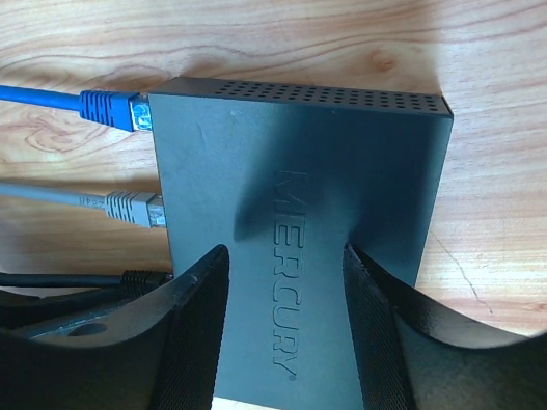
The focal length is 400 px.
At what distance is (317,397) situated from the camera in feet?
0.63

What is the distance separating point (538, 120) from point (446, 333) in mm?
104

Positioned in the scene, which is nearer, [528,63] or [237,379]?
[528,63]

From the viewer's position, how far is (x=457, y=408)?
2.18 inches

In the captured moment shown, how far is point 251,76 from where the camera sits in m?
0.15

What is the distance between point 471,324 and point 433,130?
64 mm

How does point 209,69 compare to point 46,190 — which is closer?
point 209,69

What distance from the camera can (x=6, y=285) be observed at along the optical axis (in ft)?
0.72

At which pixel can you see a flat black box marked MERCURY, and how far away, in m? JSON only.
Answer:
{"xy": [294, 266], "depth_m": 0.157}

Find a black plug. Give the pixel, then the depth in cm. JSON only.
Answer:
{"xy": [143, 280], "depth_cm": 19.9}

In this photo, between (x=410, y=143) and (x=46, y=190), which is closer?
(x=410, y=143)

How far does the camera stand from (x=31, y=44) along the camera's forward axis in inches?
6.43

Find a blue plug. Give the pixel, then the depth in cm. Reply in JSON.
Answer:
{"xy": [111, 110], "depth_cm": 15.0}

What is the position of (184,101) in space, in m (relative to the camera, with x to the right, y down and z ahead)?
(-0.029, -0.034, 0.133)

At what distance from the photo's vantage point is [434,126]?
0.12 meters

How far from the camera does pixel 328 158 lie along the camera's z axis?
132 millimetres

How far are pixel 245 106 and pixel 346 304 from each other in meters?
0.09

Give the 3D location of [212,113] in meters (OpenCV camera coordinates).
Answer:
(-0.020, -0.030, 0.133)

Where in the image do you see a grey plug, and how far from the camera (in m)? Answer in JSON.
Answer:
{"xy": [133, 207], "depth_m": 0.172}

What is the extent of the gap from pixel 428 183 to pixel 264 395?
0.446 feet

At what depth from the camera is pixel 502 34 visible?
4.90 inches
